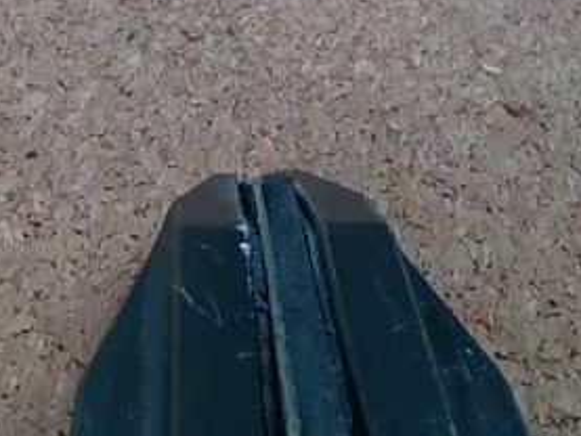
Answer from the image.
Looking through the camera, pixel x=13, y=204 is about 105mm away.
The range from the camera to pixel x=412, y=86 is 126mm.
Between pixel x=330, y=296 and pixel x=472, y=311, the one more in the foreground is pixel x=330, y=296.
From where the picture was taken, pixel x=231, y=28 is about 128mm away.
